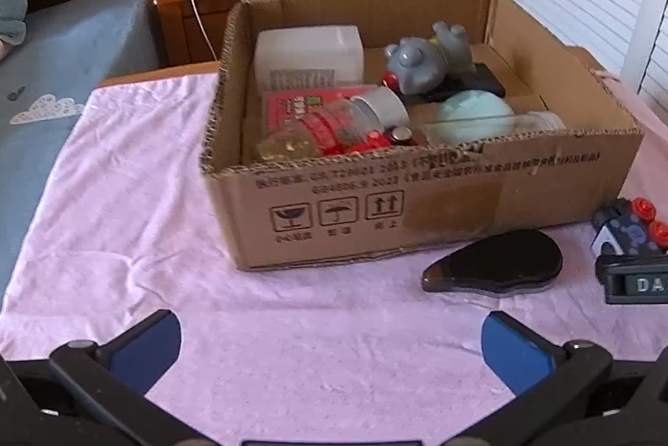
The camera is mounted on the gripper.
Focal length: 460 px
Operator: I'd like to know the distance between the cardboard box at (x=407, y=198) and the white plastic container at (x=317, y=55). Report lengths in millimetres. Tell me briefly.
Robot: Best guess: 157 mm.
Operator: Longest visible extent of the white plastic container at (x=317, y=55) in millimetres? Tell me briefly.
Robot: Estimated 82 mm.
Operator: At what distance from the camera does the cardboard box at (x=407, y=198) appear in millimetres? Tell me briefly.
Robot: Roughly 234 mm from the viewpoint.
